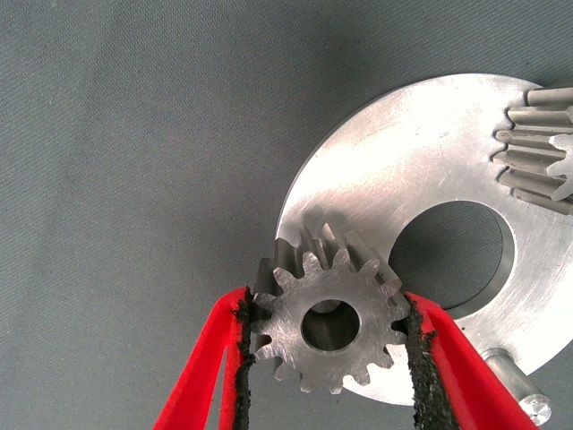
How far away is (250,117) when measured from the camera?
0.120 metres

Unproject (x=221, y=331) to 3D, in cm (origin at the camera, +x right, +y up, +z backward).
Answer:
(-1.6, -2.5, -7.8)

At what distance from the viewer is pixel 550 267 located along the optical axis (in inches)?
5.33

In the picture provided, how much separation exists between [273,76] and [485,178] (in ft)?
0.273

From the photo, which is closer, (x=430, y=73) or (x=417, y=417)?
(x=417, y=417)

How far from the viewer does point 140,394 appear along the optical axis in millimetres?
148

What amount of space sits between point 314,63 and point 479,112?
5.9 centimetres

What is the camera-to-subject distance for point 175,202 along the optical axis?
0.126 metres

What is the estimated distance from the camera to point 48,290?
133 millimetres

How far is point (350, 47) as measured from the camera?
116mm

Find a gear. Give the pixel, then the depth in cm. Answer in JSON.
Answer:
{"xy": [328, 323], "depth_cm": 9.6}

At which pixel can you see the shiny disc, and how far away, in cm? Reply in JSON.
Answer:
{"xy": [421, 161], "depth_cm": 12.1}

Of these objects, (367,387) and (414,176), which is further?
(367,387)

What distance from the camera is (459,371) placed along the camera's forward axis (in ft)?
0.228

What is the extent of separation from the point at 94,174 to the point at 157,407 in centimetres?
10.3

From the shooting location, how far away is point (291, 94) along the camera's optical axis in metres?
0.119

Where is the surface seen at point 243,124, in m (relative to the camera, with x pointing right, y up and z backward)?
(-0.017, 0.033, -0.121)

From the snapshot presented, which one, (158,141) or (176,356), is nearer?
(158,141)

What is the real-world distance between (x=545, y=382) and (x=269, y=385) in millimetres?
127
